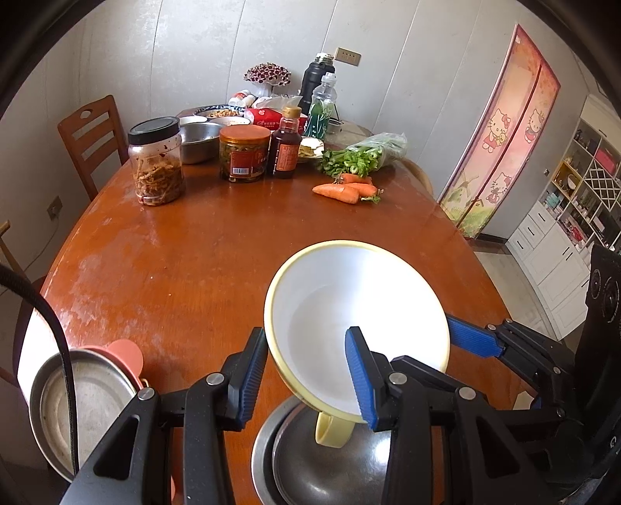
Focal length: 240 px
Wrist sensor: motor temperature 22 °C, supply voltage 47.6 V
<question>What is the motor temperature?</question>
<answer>22 °C</answer>
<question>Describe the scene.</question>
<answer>A glossy reddish-brown table holds jars, bottles, carrots, leafy greens and several bowls. Black gripper arms with blue tips reach in near a white bowl with a yellow rim. Behind the table are pale walls, a wooden chair, a pink decorated door covering and white shelving.</answer>
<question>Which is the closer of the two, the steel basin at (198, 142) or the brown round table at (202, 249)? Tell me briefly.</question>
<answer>Going with the brown round table.</answer>
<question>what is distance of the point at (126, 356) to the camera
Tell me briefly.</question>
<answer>0.162 m or so.</answer>
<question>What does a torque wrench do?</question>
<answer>It tightens a bolt or nut to a chosen torque so that it is neither too loose nor too tight.</answer>
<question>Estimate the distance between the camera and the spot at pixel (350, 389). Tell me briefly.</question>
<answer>I'd say 0.123 m.</answer>
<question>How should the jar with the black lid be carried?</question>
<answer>Grip it firmly around its body and keep it upright, rather than lifting it by the lid.</answer>
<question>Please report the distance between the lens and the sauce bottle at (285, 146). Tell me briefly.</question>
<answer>The sauce bottle at (285, 146) sits about 0.408 m away.</answer>
